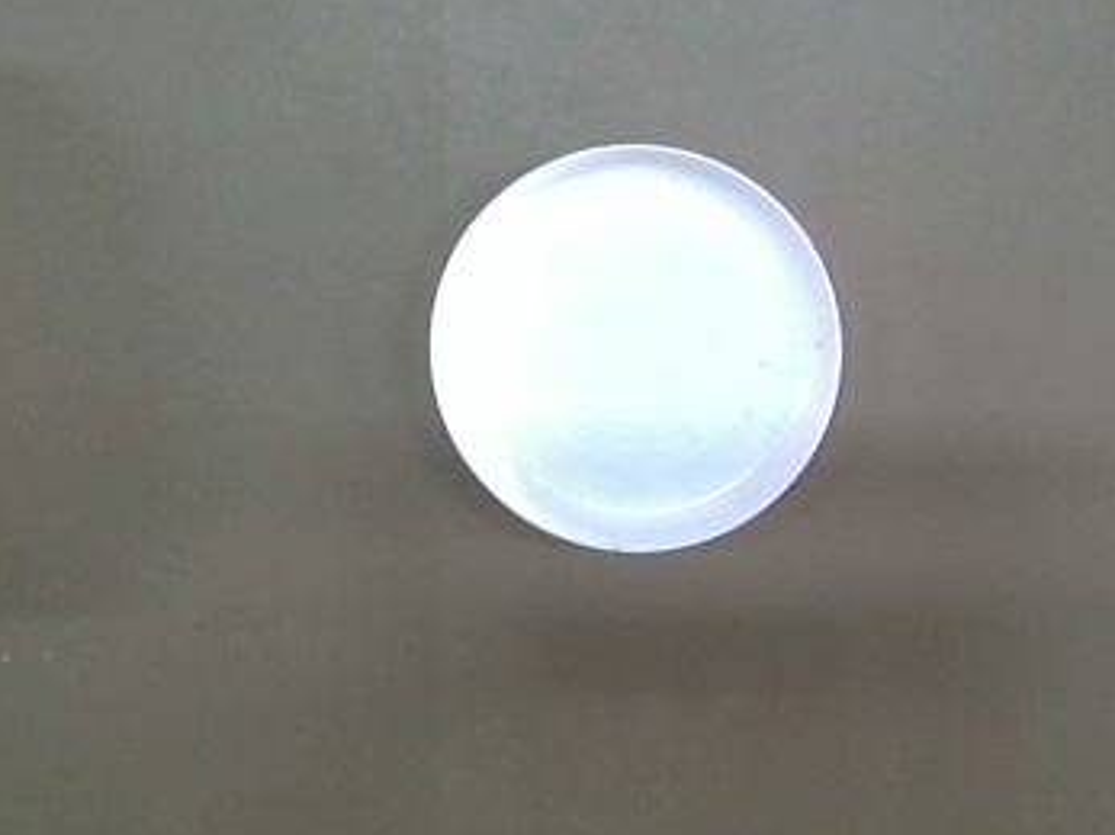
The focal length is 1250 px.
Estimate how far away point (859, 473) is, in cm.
59.4
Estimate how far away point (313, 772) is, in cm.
61.6
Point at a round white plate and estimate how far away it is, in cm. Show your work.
Location: (631, 332)
Edge pixels: (432, 348), (840, 348)
Size in pixels = 840 − 432 = 408 px
Actual size ≈ 18.5 cm
Distance from the camera = focal length × actual size / size in pixels = 1250 × 18.5 / 408 = 56.7 cm
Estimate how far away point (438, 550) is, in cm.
59.6
